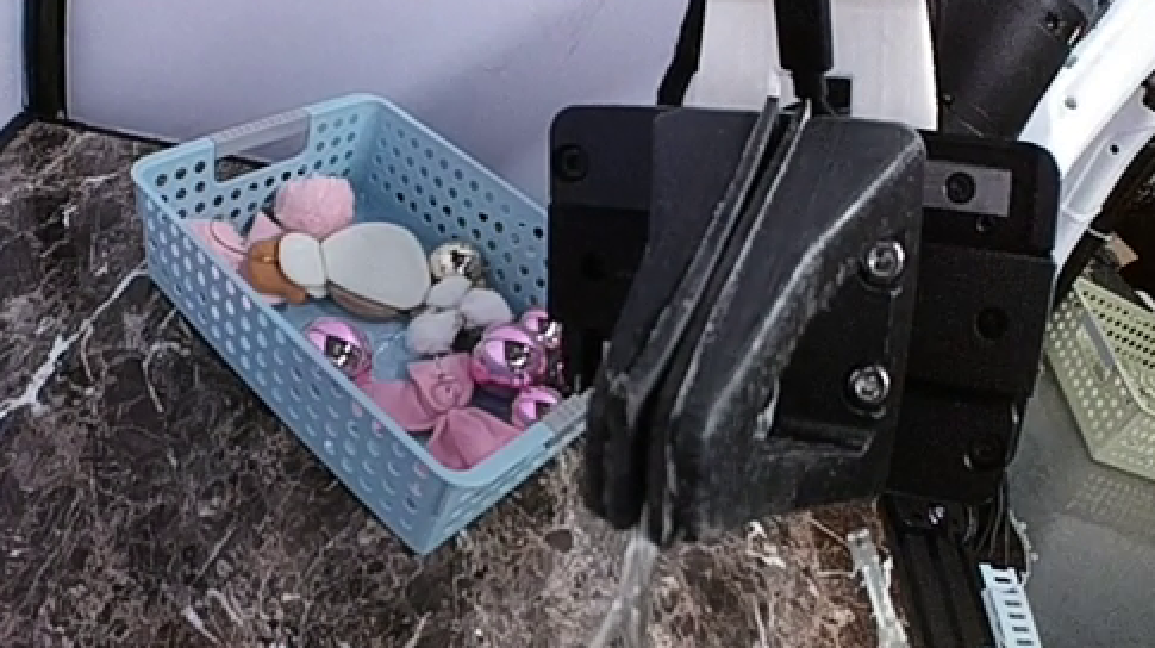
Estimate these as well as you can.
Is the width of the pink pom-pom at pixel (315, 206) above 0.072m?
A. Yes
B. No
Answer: B. No
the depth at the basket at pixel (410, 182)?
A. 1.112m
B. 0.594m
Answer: B. 0.594m
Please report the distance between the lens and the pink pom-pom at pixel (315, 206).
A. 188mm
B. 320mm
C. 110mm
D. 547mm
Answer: D. 547mm
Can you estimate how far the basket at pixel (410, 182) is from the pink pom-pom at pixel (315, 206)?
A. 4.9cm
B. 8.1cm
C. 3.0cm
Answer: B. 8.1cm
